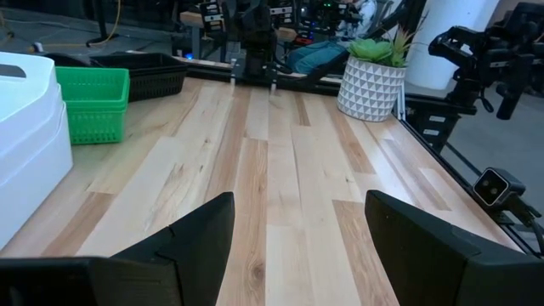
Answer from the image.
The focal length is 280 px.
Question: The white basket at (x=25, y=190), left or right of the fingertips, and how much? No need to be exact.
Answer: left 26 cm

Question: Would moving the gripper 9 cm in its pointing direction leave it still before the white basket at (x=25, y=190)? (yes/no)
Answer: yes

